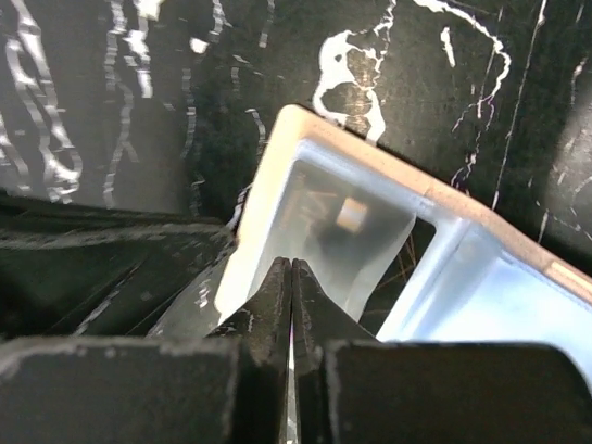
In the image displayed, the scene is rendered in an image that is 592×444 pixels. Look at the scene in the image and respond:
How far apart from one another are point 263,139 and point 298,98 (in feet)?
0.071

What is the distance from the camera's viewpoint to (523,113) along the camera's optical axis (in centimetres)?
12.1

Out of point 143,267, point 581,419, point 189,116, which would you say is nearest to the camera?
point 581,419

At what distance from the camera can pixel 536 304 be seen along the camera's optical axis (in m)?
0.134

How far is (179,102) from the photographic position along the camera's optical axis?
17.3cm

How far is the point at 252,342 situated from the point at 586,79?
110mm

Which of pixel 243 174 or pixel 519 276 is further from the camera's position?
pixel 243 174

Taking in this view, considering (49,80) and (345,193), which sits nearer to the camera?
(345,193)

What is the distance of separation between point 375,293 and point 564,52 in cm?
9.6

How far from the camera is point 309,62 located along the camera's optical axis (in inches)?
5.67

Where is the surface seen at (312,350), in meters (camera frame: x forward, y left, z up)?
(0.074, -0.003, -0.022)

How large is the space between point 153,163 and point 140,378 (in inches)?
6.76

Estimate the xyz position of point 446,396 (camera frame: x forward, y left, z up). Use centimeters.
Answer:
(3.2, -1.1, -1.3)

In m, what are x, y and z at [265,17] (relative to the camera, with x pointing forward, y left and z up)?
(0.145, 0.010, 0.070)

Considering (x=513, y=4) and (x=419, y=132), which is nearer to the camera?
(x=513, y=4)

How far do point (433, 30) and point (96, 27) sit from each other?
0.459ft

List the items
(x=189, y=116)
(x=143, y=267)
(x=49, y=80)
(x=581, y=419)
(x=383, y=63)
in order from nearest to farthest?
(x=581, y=419) < (x=383, y=63) < (x=143, y=267) < (x=189, y=116) < (x=49, y=80)

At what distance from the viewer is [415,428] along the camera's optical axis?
3.1 cm

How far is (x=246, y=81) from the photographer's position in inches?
6.18

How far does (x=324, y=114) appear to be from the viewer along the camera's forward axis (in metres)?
0.148

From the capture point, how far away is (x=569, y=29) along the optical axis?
11.0cm

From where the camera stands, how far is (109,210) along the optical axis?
160 millimetres

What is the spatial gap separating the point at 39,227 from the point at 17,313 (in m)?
0.028
